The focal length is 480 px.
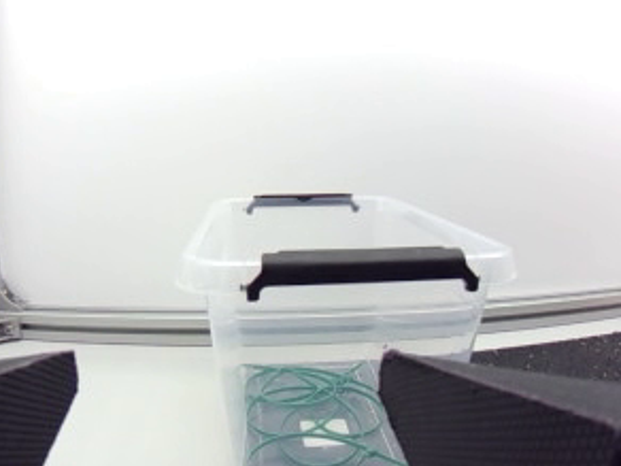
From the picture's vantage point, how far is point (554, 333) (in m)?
0.624

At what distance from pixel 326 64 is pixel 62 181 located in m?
0.384

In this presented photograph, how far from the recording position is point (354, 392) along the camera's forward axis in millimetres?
272

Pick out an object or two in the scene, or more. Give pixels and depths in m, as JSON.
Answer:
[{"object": "bin", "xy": [343, 347], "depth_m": 0.260}]

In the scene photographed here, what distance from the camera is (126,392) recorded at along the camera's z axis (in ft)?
1.493

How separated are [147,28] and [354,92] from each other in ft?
0.926

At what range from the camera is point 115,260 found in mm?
609

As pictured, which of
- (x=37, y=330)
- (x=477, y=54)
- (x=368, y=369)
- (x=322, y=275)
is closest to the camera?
(x=322, y=275)

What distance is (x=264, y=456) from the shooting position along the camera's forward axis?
279mm

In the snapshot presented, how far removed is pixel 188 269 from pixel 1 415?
17.2 cm

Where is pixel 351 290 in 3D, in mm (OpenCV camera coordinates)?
(22, 30, 248)

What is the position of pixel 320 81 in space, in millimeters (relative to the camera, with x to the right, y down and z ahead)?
(16, -194, 601)

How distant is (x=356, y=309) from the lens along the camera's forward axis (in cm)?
24.6

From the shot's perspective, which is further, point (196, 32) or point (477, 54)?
point (477, 54)

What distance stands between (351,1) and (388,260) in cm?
47.4

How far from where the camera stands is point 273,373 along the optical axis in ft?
0.851

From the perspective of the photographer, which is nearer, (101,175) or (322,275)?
(322,275)

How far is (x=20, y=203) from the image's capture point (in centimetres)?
57.9
